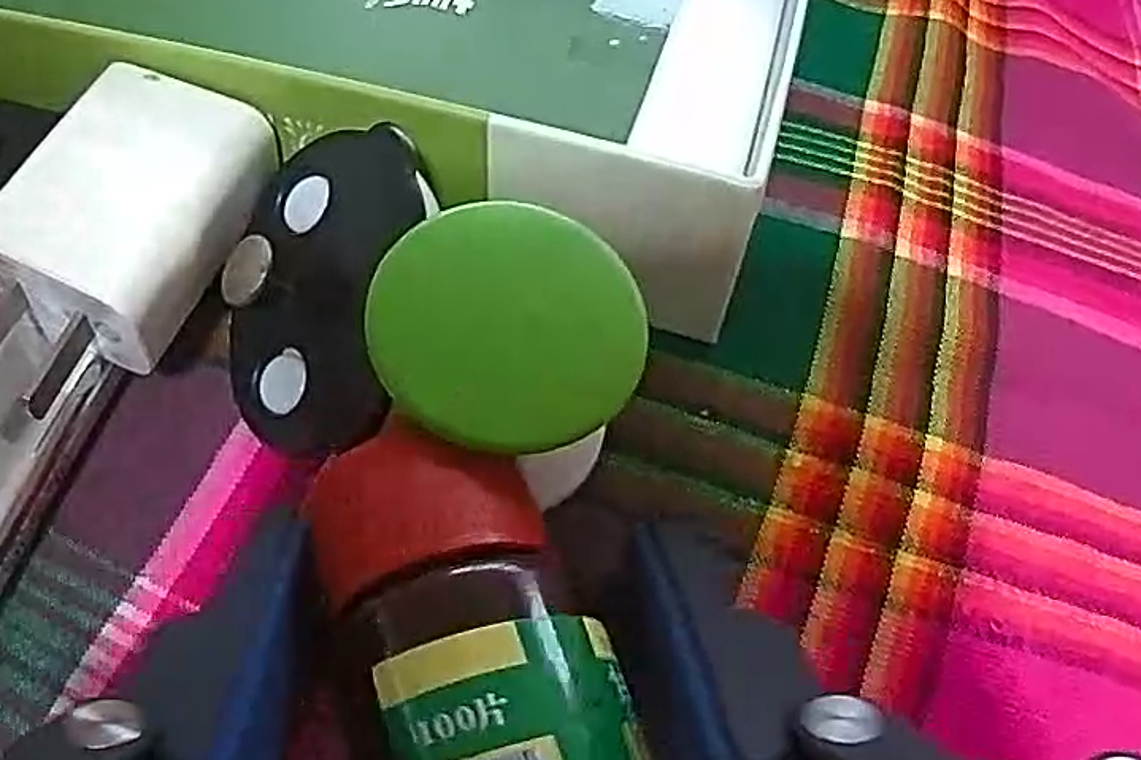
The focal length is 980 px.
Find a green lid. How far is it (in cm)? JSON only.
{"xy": [508, 322], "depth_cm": 11.4}
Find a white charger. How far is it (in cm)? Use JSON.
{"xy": [119, 211], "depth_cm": 13.0}
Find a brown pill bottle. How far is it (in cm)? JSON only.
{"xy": [516, 735], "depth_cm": 8.4}
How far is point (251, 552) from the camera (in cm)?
10.4
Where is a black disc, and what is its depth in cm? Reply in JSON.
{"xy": [310, 322], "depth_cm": 13.3}
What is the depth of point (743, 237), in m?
0.130
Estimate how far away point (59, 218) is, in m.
0.129
